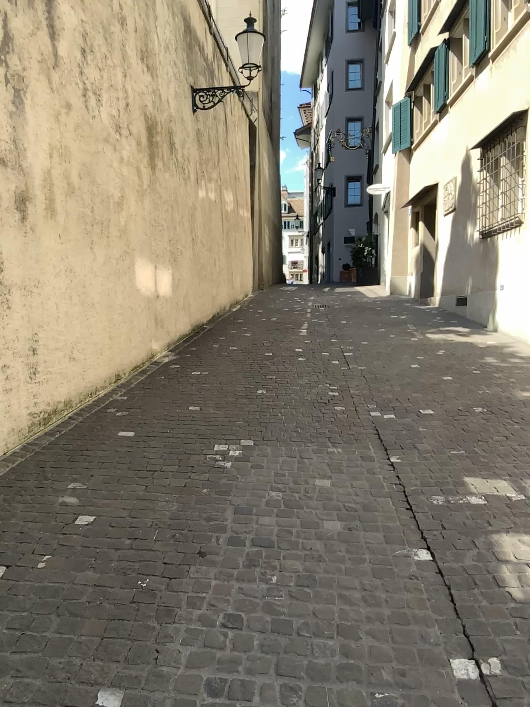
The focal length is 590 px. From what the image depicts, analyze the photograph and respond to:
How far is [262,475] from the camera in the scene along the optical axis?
12.2ft

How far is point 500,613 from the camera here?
7.71 ft

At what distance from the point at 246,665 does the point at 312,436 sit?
8.22ft

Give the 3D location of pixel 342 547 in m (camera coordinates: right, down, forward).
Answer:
(0.37, 0.95, 2.86)

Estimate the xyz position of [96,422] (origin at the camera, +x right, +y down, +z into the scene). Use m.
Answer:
(-1.34, 0.56, 4.64)

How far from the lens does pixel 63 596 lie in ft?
7.73

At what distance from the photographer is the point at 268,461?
3.95 meters

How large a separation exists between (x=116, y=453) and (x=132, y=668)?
6.92 feet

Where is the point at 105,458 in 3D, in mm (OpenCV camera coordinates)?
(-1056, 701, 3863)

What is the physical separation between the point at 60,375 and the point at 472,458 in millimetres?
3101

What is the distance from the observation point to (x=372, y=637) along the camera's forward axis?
220 centimetres

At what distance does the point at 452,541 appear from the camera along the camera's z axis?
2.92 meters

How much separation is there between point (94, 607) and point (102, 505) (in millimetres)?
916

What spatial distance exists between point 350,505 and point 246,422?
1613mm

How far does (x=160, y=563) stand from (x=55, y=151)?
137 inches

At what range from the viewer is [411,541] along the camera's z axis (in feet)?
9.63

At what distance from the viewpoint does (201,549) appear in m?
2.79

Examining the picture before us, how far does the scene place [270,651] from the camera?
2104 mm
